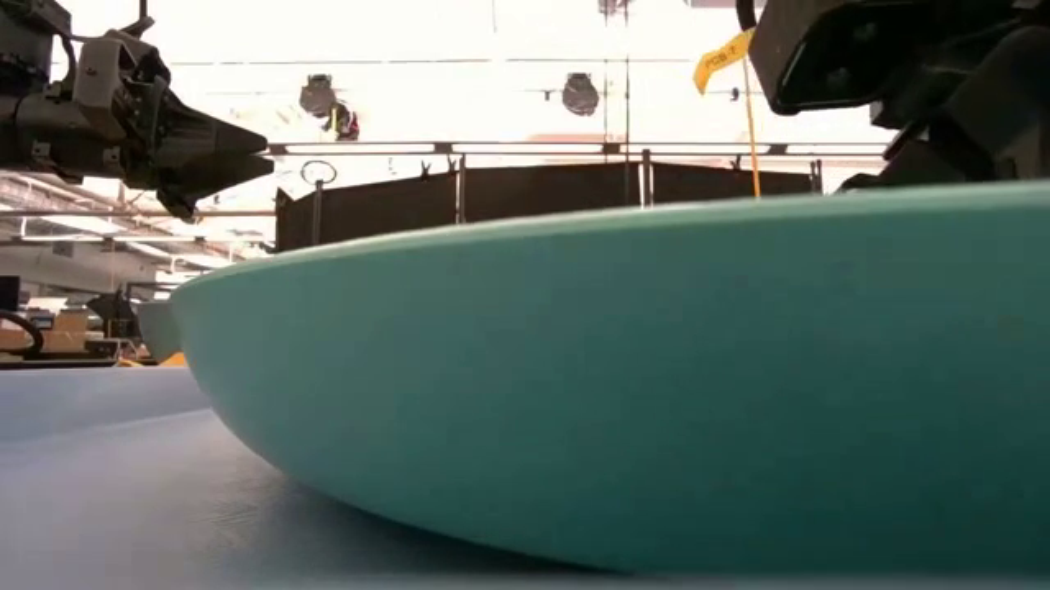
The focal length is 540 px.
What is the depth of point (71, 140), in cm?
37.9
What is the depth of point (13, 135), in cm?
37.0
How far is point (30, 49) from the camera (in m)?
0.388
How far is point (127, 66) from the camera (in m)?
0.363
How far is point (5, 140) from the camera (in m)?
0.369
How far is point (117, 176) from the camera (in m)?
0.406
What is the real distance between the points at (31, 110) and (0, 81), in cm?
5.2
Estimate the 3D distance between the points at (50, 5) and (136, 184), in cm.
14.3
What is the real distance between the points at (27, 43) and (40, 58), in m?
0.011
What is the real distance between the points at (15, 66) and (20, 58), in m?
0.011
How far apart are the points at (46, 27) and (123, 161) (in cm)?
12.0
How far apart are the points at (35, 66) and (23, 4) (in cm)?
4.3
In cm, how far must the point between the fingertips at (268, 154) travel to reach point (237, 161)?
3.4
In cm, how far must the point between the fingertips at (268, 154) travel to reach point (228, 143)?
3.7
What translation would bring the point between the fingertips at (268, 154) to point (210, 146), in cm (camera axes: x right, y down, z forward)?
-2.2, 0.5, -4.3
